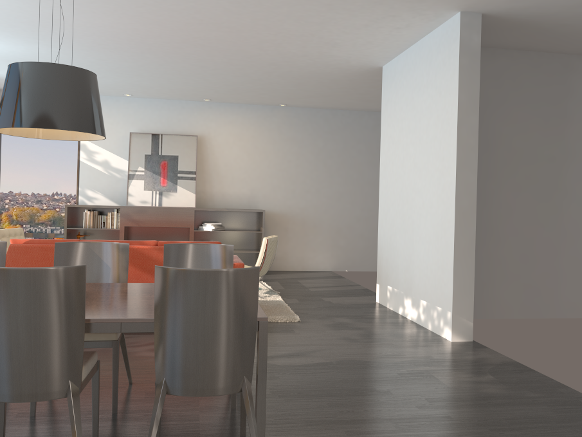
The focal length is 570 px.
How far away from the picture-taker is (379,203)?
24.9ft

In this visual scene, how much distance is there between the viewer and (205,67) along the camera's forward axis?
7.95 metres

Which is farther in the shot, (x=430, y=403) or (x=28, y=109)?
(x=430, y=403)

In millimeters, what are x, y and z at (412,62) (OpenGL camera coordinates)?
(1406, 1808, -6545)

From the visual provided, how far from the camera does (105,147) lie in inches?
407

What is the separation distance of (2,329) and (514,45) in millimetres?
6022

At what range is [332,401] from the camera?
369 cm

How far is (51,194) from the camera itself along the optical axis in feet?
33.7

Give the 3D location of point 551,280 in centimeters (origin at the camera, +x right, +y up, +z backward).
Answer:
(309, -74, -676)

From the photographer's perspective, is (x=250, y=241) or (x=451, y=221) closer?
(x=451, y=221)

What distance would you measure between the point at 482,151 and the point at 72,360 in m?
5.34

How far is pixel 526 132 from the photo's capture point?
6659 millimetres

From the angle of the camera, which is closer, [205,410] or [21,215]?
[205,410]

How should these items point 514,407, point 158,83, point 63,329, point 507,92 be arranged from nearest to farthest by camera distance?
point 63,329 → point 514,407 → point 507,92 → point 158,83

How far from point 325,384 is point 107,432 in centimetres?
154

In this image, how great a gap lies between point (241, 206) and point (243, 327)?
827cm

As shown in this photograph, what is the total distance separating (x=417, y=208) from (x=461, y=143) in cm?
111

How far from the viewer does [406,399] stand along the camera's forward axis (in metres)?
3.77

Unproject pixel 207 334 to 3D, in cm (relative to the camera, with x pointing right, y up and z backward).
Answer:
(-37, -51, -252)

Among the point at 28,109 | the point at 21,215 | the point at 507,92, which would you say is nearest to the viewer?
the point at 28,109

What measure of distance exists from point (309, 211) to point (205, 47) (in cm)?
475

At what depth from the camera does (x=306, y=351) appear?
495 centimetres

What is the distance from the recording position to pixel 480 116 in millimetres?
6557
